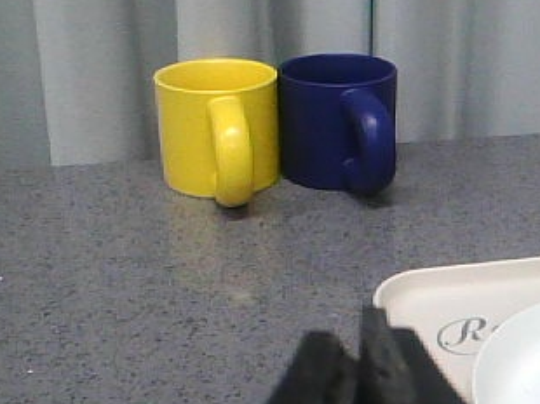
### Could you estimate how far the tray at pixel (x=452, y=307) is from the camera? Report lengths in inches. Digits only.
18.7

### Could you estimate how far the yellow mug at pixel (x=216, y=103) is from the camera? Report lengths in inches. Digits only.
22.8

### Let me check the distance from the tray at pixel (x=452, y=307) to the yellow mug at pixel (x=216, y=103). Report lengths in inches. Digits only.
8.6

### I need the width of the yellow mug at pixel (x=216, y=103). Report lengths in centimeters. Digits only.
8.3

